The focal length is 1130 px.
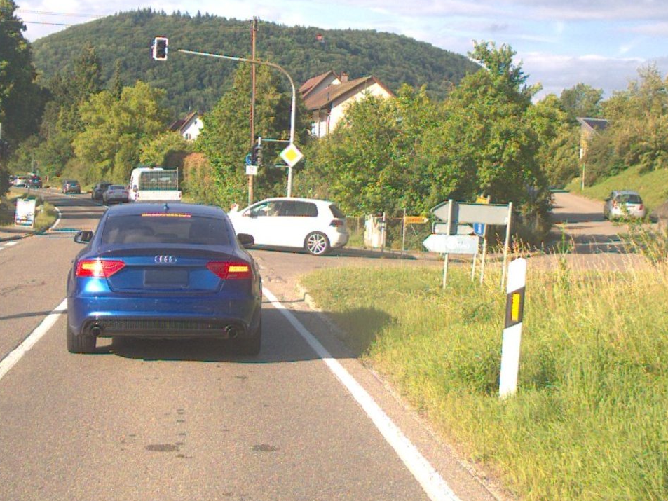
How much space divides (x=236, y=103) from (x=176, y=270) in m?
52.5

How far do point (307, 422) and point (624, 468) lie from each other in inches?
98.8

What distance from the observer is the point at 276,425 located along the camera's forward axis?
7605 millimetres

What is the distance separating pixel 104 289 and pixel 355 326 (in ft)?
12.9

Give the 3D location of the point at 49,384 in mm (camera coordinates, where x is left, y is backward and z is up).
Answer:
(2287, -9017, -1026)

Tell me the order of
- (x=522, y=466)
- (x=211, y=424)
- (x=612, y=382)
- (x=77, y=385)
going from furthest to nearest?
1. (x=77, y=385)
2. (x=612, y=382)
3. (x=211, y=424)
4. (x=522, y=466)

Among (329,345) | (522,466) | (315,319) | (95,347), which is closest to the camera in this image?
(522,466)

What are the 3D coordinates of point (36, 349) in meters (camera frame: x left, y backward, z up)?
(2.87, -10.77, -0.91)

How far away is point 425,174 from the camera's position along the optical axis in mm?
35680

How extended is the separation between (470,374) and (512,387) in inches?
30.5

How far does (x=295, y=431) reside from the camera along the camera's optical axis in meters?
7.42

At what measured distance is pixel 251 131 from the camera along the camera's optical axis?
2404 inches

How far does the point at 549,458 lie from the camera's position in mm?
6288

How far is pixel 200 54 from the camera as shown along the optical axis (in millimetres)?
38523

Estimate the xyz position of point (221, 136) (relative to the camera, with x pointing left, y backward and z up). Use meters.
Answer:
(6.29, -62.85, 6.09)

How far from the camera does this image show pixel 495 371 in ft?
29.4

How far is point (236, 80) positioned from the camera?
61.9 m

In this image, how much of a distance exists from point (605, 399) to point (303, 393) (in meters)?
2.32

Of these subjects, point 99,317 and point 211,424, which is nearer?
point 211,424

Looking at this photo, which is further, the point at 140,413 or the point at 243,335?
the point at 243,335

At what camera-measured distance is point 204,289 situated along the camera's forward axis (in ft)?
32.0

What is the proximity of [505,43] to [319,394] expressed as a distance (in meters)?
30.0

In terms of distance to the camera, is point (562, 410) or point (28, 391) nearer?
point (562, 410)
